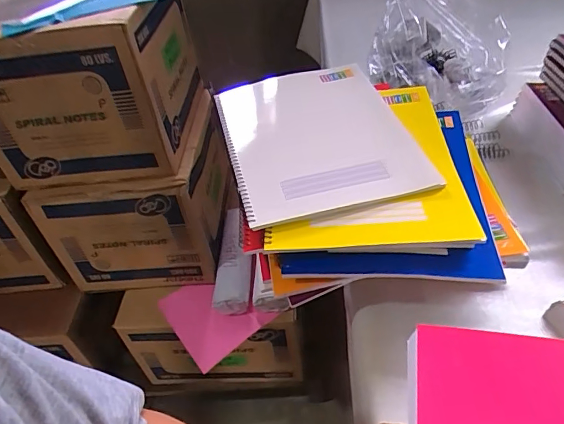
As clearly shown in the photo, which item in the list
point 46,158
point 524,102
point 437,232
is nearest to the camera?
point 437,232

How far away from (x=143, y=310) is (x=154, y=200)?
335 mm

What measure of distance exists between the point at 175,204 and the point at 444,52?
0.540m

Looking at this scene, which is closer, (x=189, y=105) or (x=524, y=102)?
(x=524, y=102)

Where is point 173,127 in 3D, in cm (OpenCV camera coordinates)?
(-21.3, -16.5, 84.8)

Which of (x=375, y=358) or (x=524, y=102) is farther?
(x=524, y=102)

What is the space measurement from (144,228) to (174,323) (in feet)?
0.728

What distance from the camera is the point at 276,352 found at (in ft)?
3.294

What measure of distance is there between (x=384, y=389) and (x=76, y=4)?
2.331 feet

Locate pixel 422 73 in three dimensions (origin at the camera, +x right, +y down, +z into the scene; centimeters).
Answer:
(19.0, -18.7, 58.7)

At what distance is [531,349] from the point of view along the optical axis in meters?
0.261

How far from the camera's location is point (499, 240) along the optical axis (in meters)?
0.431

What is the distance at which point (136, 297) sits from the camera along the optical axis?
102.0cm

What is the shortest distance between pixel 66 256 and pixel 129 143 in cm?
33.8

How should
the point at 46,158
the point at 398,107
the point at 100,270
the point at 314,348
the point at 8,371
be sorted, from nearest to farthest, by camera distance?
the point at 8,371 → the point at 398,107 → the point at 46,158 → the point at 100,270 → the point at 314,348

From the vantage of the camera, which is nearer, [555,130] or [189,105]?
[555,130]

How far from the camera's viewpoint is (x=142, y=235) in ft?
2.953

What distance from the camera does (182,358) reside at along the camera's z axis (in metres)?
1.012

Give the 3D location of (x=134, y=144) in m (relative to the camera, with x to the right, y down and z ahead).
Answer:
(-0.267, -0.123, 0.787)

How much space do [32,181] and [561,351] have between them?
88.2 centimetres

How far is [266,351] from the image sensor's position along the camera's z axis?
100.2cm

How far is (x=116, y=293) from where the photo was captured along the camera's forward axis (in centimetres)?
102.0

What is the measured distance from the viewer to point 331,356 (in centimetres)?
125.9
